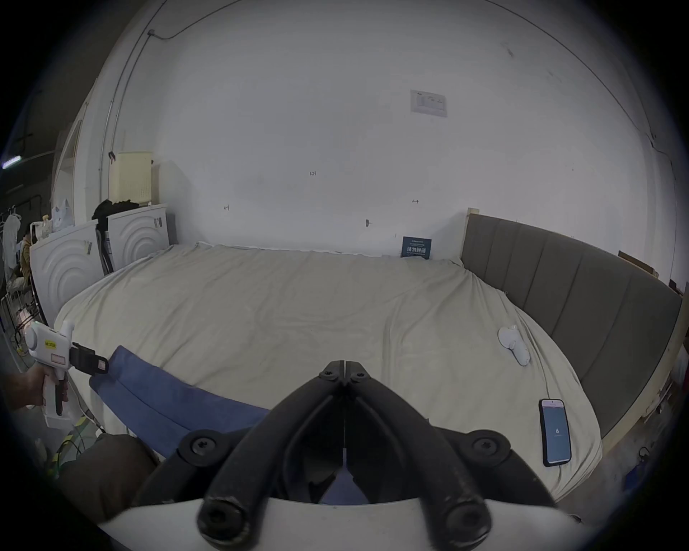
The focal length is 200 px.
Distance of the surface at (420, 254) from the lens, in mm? 1197 millimetres
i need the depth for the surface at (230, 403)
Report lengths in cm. 26.2 centimetres
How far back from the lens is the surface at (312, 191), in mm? 1149 millimetres
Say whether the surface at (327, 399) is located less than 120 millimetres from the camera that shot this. yes
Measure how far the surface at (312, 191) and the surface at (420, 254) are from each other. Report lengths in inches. 30.1 inches
